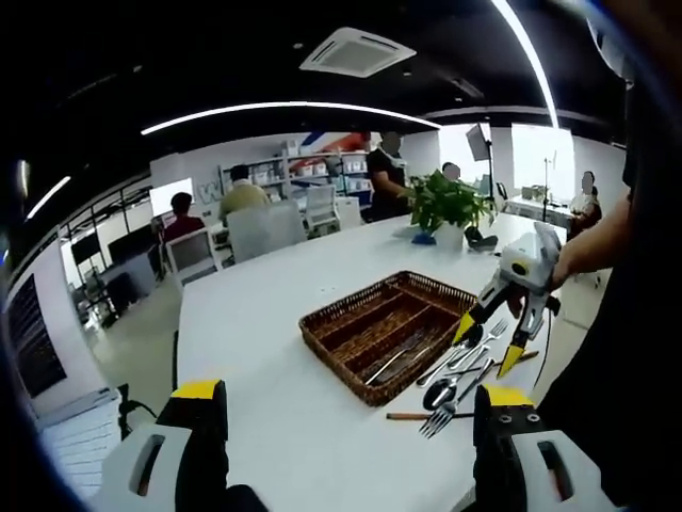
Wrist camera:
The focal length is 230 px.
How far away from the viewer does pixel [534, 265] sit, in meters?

0.205 meters

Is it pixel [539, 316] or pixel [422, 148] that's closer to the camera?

pixel [539, 316]

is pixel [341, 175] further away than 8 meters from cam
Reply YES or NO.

NO

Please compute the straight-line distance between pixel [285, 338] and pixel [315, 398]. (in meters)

0.194 meters

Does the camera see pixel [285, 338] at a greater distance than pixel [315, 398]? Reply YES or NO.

YES

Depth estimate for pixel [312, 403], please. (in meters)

0.336 meters

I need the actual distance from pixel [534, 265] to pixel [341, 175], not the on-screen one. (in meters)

4.623 meters

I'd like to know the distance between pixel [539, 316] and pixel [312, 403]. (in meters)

0.377 meters

